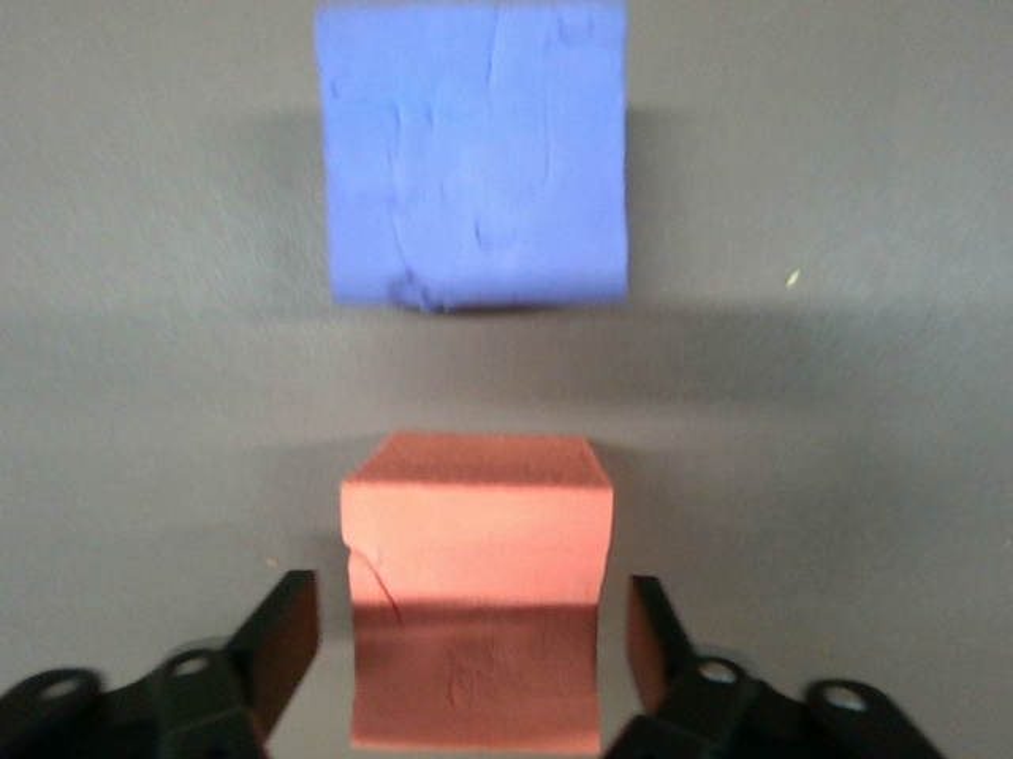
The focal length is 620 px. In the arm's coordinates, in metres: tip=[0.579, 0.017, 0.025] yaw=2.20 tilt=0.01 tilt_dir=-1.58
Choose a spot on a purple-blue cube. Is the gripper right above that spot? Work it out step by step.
Purple-blue cube: pixel (477, 117)
Spot straight below the gripper: (472, 618)
Offset right in the image ≈ 0.007 m
Offset up in the image ≈ 0.118 m
Image right, in the arm's axes = (cos(yaw), sin(yaw)) = (cos(2.20), sin(2.20)) = (-0.589, 0.808)
Image up, in the arm's axes = (-sin(yaw), cos(yaw)) = (-0.808, -0.589)
Move = offset right · image right + offset up · image up = 0.007 · (-0.589, 0.808) + 0.118 · (-0.808, -0.589) = (-0.099, -0.064) m
Target = tip + move = (0.579, 0.017) + (-0.099, -0.064) = (0.480, -0.047) m
Distance to move = √((-0.099)² + (-0.064)²) = 0.118 m
Lined up (within 0.02 m)? 0.118 ≥ 0.02, so no
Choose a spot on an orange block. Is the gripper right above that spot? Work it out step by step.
Orange block: pixel (477, 533)
Spot straight below the gripper: (472, 618)
Offset right in the image ≈ 0.004 m
Offset up in the image ≈ 0.034 m
Image right, in the arm's axes = (cos(yaw), sin(yaw)) = (cos(2.20), sin(2.20)) = (-0.589, 0.808)
Image up, in the arm's axes = (-sin(yaw), cos(yaw)) = (-0.808, -0.589)
Move = offset right · image right + offset up · image up = 0.004 · (-0.589, 0.808) + 0.034 · (-0.808, -0.589) = (-0.030, -0.017) m
Target = tip + move = (0.579, 0.017) + (-0.030, -0.017) = (0.549, 0.000) m
Distance to move = √((-0.030)² + (-0.017)²) = 0.034 m
Lined up (within 0.02 m)? 0.034 ≥ 0.02, so no
